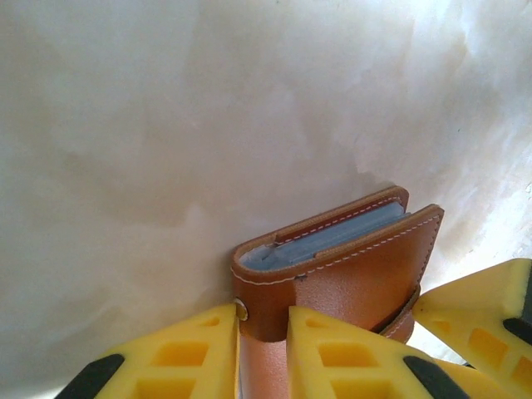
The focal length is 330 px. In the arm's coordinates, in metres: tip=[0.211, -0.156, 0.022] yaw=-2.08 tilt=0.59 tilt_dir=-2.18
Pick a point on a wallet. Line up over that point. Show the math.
Wallet: at (350, 262)
Going straight down, the gripper lands at: (263, 321)
Gap right in the picture ≈ 0.025 m
Gap up in the picture ≈ 0.015 m
Picture right, in the arm's axes = (cos(yaw), sin(yaw)) = (cos(-2.08), sin(-2.08)) = (-0.487, -0.873)
Picture up, in the arm's axes = (-sin(yaw), cos(yaw)) = (0.873, -0.487)
Move = gap right · picture right + gap up · picture up = 0.025 · (-0.487, -0.873) + 0.015 · (0.873, -0.487) = (0.001, -0.029) m
Target = tip + move = (0.211, -0.156) + (0.001, -0.029) = (0.212, -0.185) m
Length of the move = √(0.001² + (-0.029)²) = 0.029 m
Lined up before the move (within 0.02 m)? 0.029 ≥ 0.02, so no
